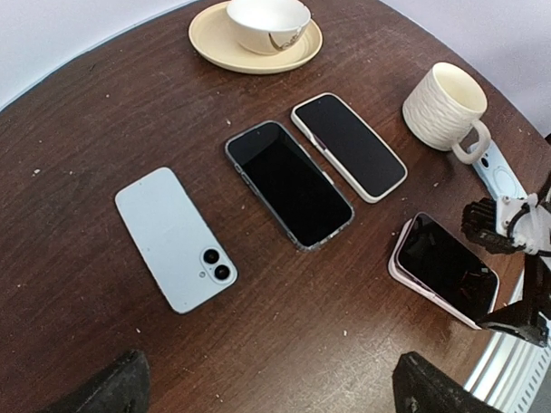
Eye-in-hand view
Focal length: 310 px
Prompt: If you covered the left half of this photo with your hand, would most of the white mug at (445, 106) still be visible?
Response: yes

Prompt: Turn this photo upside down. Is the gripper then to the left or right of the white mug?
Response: right

